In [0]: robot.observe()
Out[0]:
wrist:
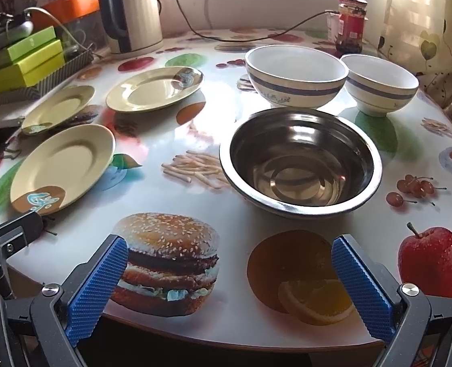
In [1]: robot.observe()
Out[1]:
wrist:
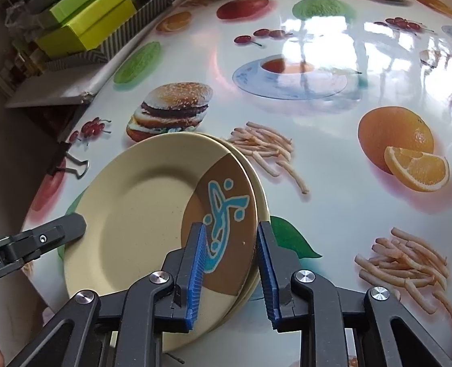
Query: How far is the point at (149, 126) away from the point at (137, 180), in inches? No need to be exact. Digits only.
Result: 3
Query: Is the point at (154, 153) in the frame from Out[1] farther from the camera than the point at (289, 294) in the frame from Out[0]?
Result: yes
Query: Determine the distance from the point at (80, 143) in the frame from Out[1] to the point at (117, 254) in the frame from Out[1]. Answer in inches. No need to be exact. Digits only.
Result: 7
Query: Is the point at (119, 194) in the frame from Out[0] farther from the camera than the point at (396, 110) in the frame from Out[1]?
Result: yes
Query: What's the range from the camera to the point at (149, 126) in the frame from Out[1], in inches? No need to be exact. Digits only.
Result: 9
